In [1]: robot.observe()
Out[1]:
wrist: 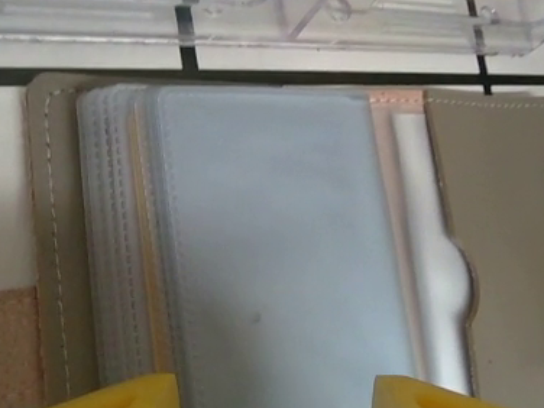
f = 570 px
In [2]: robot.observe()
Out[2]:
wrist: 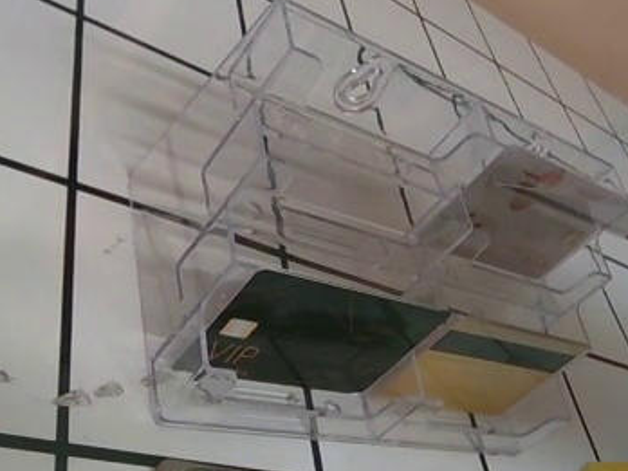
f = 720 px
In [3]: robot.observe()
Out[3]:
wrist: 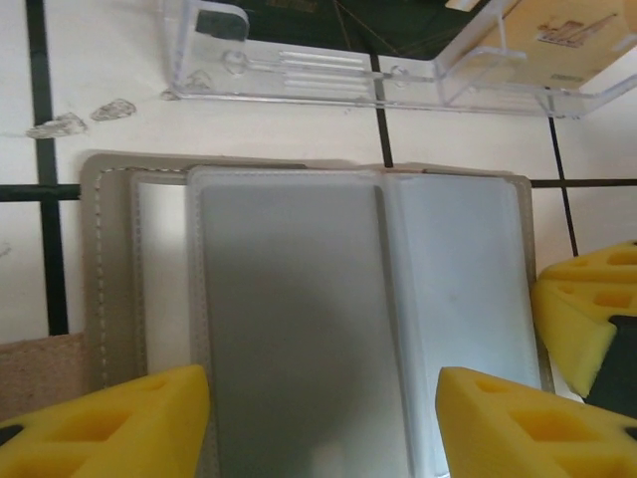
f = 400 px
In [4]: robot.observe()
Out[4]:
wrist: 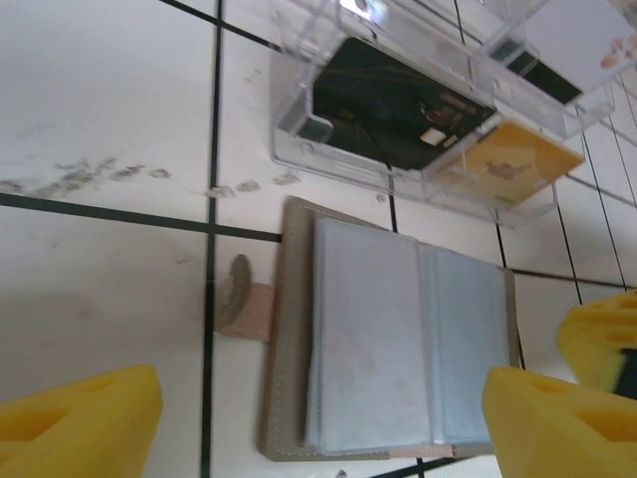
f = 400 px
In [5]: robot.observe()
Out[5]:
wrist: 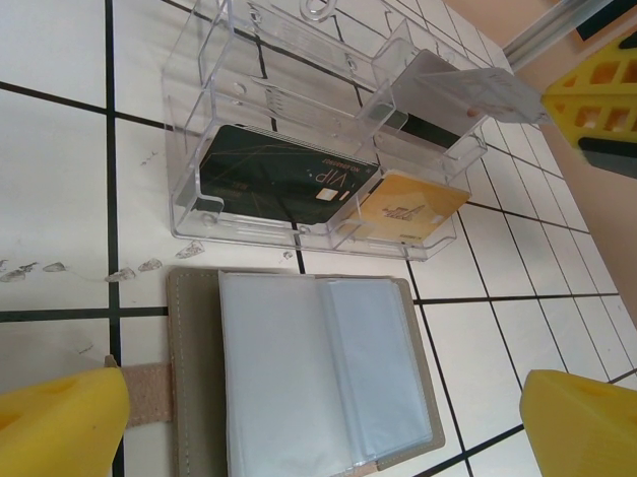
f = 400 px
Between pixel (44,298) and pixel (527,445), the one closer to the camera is pixel (44,298).
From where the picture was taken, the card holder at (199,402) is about 16.1 cm away.
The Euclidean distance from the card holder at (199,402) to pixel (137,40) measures 19.5 cm.
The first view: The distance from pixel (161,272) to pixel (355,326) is 4.6 cm.
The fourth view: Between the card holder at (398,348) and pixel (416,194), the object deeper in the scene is pixel (416,194).
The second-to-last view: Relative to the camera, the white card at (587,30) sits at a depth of 20.1 cm.
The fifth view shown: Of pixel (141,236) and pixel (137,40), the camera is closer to pixel (141,236).
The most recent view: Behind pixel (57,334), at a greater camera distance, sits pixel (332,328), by 6.8 cm.
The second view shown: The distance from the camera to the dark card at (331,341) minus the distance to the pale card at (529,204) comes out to -5.0 cm.
